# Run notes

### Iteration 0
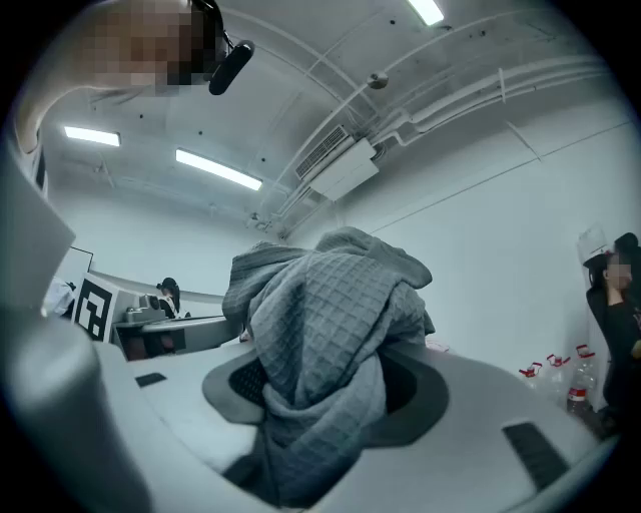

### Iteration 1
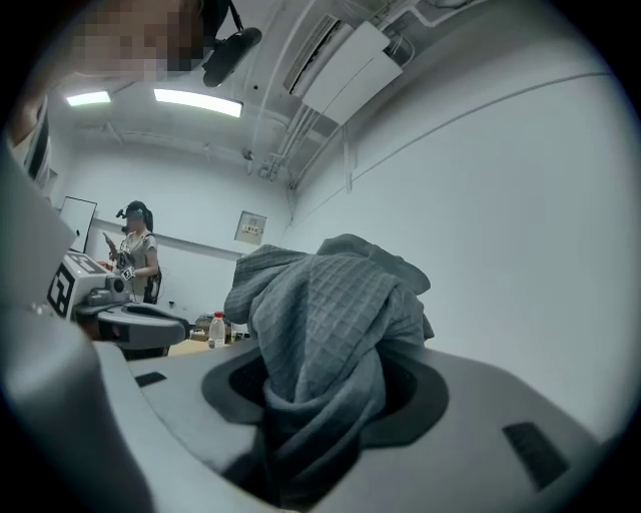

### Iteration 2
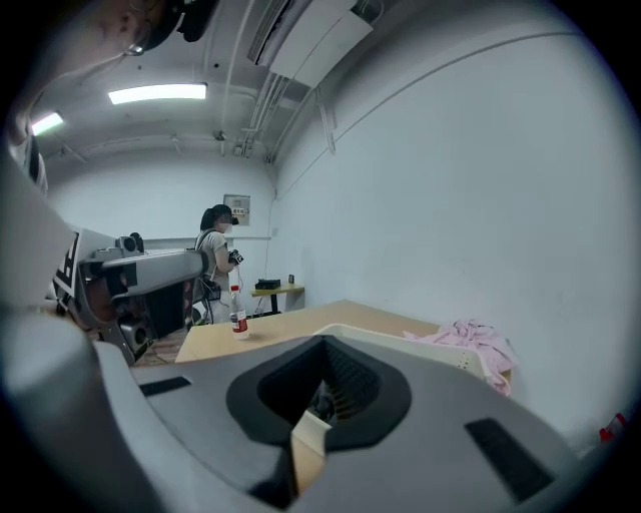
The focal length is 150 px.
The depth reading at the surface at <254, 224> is two hundred sixty-four centimetres.
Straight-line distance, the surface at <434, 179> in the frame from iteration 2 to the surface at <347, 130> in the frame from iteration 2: ninety-two centimetres.
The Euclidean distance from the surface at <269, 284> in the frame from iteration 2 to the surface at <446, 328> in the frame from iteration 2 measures one hundred seventy-nine centimetres.
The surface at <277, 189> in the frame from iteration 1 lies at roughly two hundred ninety-one centimetres from the camera.
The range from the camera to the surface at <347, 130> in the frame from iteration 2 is one hundred seven centimetres.
